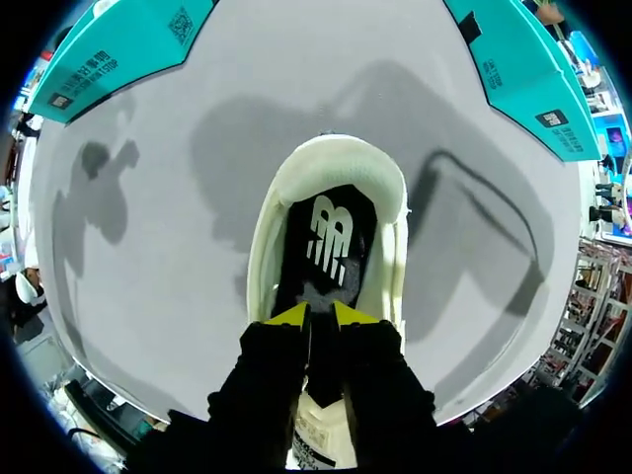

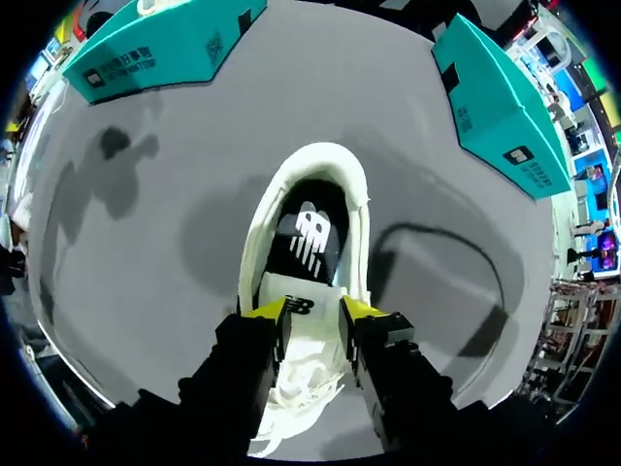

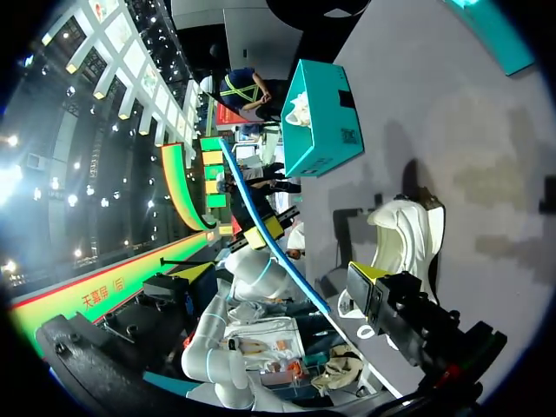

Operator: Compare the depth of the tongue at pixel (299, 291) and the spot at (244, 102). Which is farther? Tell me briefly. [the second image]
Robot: The spot at (244, 102), by depth.
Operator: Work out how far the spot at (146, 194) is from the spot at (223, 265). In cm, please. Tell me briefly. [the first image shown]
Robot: Just about 11.9 centimeters.
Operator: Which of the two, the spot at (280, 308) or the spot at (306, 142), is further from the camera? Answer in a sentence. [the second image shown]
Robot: The spot at (306, 142) is the more distant one.
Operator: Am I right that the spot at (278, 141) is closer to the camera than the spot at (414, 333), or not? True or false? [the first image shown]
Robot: true
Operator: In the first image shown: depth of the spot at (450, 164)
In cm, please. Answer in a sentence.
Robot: It's roughly 18.5 centimeters from the lens.
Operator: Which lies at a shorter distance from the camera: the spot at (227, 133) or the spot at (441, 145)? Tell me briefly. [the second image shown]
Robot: The spot at (227, 133), I think.
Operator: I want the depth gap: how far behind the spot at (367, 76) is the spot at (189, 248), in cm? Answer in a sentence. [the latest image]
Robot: The spot at (189, 248) sits 675.5 centimeters further back.
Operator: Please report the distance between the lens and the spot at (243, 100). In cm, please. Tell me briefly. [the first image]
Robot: Approximately 16.5 centimeters.
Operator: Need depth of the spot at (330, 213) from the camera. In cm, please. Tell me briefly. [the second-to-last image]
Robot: Roughly 17.2 centimeters from the viewpoint.
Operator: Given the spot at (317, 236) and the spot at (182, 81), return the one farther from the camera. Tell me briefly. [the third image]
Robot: The spot at (182, 81), by depth.
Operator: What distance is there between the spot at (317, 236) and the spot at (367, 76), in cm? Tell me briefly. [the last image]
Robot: Looks like 67.0 centimeters.
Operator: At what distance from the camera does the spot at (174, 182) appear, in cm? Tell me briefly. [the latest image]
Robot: 619.7 centimeters.
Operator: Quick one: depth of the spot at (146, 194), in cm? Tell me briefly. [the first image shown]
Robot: 16.4 centimeters from the camera.
